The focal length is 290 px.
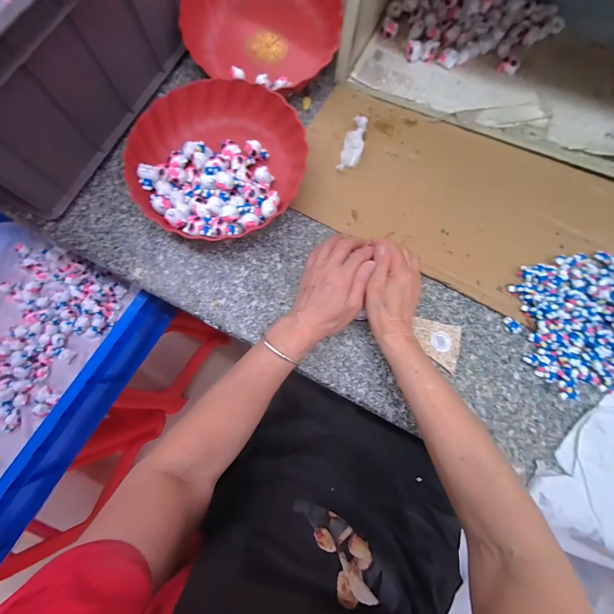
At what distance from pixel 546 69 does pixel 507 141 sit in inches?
7.38

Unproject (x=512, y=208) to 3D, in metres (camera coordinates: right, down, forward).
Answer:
(0.311, -0.149, 0.435)

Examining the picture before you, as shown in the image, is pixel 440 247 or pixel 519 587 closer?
pixel 519 587

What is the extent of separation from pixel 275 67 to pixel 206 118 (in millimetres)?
148

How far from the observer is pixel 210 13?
46.6 centimetres

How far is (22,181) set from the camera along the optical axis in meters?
0.360

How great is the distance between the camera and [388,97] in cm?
45.7

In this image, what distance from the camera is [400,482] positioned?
0.420m

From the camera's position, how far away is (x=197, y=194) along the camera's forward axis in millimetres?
392

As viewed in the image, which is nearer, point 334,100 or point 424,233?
point 424,233

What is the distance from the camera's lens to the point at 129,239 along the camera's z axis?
0.413 meters

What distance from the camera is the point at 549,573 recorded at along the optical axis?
0.203 metres

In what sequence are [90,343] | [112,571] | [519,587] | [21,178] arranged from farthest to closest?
1. [90,343]
2. [21,178]
3. [519,587]
4. [112,571]

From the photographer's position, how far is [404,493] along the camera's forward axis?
0.413 metres

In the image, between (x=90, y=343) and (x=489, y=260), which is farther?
(x=90, y=343)

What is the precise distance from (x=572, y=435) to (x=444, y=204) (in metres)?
0.347

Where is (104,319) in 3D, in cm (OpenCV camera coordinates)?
(-40.5, 2.5, 57.4)

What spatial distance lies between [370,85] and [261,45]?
7.73 inches

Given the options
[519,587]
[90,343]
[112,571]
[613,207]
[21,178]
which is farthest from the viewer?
[90,343]

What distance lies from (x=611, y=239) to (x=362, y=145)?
0.392 meters

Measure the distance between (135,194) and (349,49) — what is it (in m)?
0.371

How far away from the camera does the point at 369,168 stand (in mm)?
445

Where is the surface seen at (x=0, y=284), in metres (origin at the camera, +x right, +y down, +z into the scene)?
(-0.630, -0.046, 0.591)
